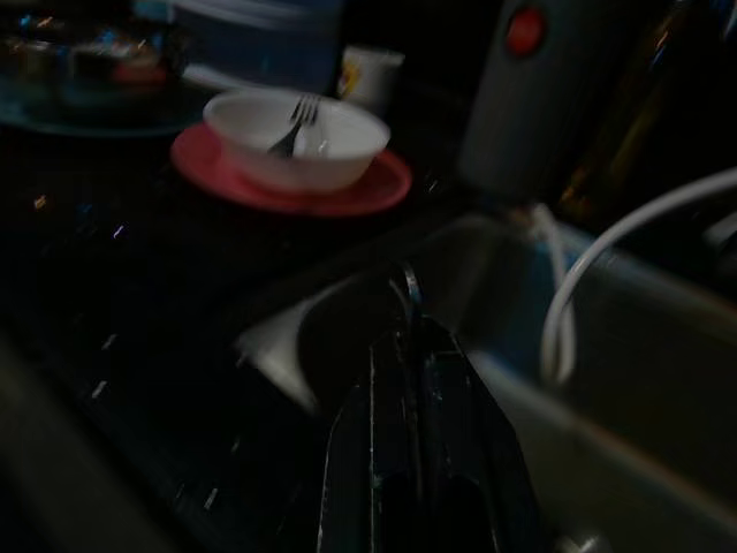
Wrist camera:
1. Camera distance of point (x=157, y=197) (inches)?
It's 14.3 in away.
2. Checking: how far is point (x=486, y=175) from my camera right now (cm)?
That's 50.1 cm.
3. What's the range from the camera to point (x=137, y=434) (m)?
Around 0.196 m.
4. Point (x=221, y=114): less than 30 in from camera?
yep
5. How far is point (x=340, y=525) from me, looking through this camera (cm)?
6.1 cm.
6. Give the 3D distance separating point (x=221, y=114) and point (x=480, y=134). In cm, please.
approx 26.2 cm
